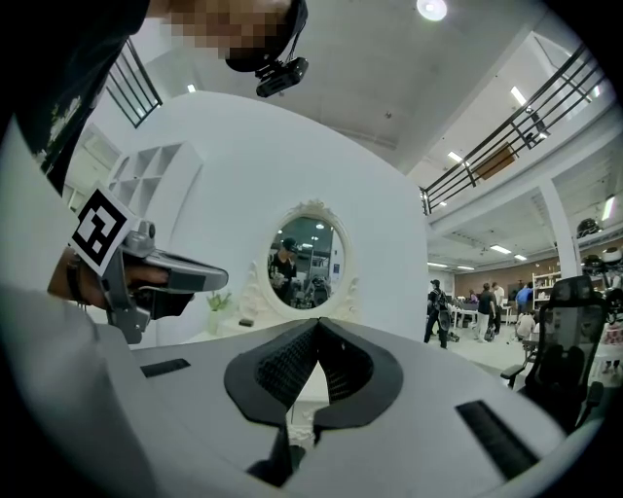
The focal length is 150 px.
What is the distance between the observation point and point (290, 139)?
1.036m

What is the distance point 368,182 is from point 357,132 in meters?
4.108

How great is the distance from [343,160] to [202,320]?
139.4cm

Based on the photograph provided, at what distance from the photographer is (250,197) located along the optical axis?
87.9 centimetres

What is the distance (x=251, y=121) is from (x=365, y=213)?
1341 millimetres

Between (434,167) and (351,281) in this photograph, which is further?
(434,167)

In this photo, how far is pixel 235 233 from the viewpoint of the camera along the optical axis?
0.820 metres

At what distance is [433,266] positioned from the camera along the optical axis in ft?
12.917

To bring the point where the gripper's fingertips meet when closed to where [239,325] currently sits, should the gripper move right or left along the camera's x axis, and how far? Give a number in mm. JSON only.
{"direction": "left", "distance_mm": 357}

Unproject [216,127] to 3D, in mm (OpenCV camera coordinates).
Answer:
(-950, -1152, 1011)

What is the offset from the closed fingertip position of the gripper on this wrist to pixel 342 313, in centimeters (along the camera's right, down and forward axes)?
(14.8, 30.2, 65.0)

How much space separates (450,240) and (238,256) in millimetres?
3862

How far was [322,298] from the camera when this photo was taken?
813mm

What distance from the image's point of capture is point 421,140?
2945mm

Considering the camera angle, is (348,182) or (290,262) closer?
(290,262)

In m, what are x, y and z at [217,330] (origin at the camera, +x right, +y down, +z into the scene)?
(-0.500, 0.416, 0.610)

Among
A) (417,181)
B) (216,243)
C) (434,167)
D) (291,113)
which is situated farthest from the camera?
(417,181)

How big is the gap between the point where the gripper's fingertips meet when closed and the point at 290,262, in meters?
0.743

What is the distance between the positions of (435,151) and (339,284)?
485.6cm

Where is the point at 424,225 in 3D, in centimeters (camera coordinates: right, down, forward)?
(86.9, -18.7, 101.9)

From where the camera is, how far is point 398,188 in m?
1.054

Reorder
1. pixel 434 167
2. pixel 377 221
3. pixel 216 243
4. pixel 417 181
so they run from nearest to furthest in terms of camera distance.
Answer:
pixel 216 243 → pixel 377 221 → pixel 434 167 → pixel 417 181

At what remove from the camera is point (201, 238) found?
798mm

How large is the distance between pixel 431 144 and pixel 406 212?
383.8 cm

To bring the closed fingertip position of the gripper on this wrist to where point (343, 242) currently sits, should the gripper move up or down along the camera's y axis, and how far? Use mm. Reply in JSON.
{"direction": "up", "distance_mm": 88}

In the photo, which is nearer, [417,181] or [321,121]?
[321,121]

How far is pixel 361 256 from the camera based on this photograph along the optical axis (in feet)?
2.854
